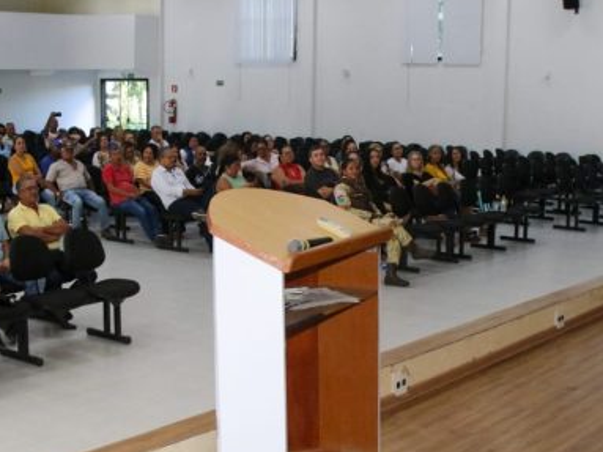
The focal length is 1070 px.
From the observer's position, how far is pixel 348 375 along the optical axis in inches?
173

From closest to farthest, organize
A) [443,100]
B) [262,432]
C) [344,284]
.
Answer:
[262,432], [344,284], [443,100]

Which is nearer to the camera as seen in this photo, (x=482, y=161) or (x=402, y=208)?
(x=402, y=208)

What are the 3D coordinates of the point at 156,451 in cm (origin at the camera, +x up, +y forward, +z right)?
(-92, 431, -59)

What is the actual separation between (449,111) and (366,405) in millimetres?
13659

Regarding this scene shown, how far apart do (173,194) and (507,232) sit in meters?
4.05

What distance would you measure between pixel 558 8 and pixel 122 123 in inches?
375

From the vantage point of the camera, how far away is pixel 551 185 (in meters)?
13.5

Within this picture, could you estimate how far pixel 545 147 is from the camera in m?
16.7

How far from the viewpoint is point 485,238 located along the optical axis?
39.0 ft

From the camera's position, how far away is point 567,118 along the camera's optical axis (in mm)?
16514

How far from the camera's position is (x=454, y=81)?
1750cm

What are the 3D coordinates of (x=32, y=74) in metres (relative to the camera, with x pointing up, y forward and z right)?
(3.07, 21.51, -5.46)

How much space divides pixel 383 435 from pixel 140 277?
4469 mm

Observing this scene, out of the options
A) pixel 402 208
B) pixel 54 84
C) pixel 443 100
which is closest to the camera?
pixel 402 208

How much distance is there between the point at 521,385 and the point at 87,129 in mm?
17477

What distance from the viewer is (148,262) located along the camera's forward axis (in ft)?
33.2

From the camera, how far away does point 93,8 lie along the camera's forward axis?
72.1ft

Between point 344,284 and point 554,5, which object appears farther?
point 554,5

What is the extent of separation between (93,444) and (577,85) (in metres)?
12.8

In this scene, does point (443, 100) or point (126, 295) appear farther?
point (443, 100)

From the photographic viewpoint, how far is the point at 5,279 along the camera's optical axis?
23.6ft

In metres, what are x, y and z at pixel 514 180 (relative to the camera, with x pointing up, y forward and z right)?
(0.51, 12.40, 2.41)
